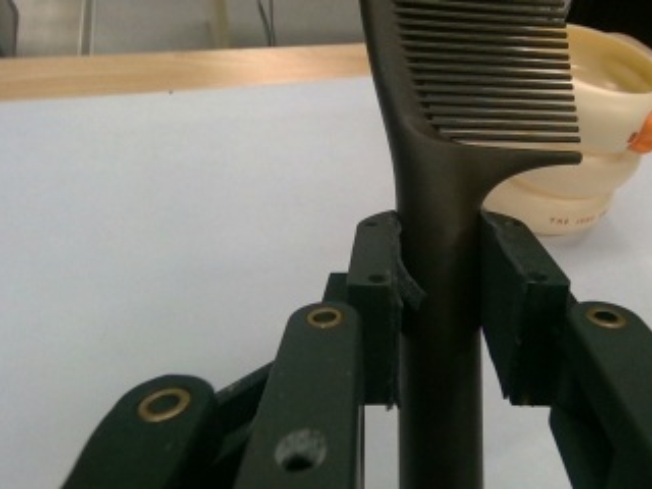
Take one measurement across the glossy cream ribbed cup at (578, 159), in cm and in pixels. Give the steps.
Actual size ≈ 12.1 cm
Edge pixels: (545, 232), (632, 44)
Apparent size = √((632 - 545)² + (232 - 44)²) = 207 px
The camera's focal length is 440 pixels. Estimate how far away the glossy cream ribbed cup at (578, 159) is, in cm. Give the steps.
Distance from the camera = focal length · actual size / apparent size = 440 · 12.1 / 207 = 25.7 cm
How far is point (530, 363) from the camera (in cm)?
8.0
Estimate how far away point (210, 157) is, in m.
0.284
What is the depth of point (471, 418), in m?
0.089
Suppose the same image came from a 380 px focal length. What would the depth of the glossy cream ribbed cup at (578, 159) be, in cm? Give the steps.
Distance from the camera = focal length · actual size / apparent size = 380 · 12.1 / 207 = 22.2 cm
